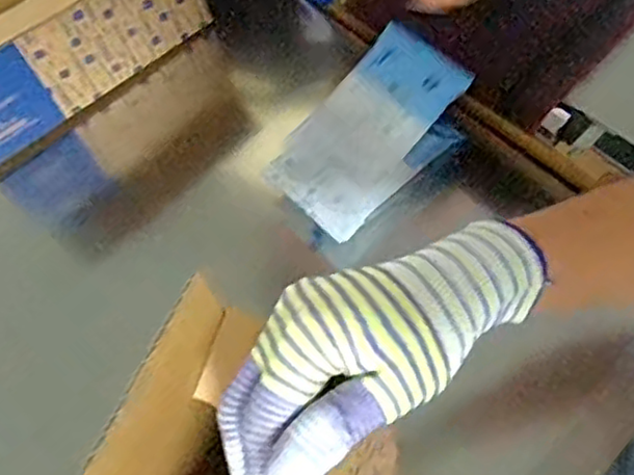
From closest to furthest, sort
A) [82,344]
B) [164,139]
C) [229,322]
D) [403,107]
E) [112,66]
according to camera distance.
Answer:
1. [403,107]
2. [112,66]
3. [164,139]
4. [229,322]
5. [82,344]

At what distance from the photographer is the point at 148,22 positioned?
62.6 centimetres

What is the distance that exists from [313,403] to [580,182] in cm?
37.6

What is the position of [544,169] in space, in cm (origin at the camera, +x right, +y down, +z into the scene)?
(19.4, -5.9, 57.8)

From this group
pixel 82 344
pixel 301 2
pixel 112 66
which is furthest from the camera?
pixel 82 344

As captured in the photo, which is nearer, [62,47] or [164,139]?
[62,47]

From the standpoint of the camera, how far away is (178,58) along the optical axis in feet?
2.265

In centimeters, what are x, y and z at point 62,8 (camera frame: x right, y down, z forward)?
(-19.9, -18.3, 56.5)

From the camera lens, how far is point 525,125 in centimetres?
56.4

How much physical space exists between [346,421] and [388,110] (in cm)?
31.5

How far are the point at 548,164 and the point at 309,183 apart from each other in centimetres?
20.5

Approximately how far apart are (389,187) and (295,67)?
12.79 inches

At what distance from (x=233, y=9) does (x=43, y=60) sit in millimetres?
256

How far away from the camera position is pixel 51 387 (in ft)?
3.670

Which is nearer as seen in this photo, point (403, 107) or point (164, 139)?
point (403, 107)

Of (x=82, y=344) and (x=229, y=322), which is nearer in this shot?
(x=229, y=322)

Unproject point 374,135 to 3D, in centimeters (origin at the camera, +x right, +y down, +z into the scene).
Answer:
(4.5, -8.0, 53.4)

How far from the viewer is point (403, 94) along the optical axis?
541 mm

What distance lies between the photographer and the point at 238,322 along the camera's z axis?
0.989 meters

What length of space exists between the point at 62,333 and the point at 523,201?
786 mm

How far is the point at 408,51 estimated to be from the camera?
54.7 centimetres

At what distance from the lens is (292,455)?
0.876ft

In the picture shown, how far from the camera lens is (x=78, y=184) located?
2.412 ft
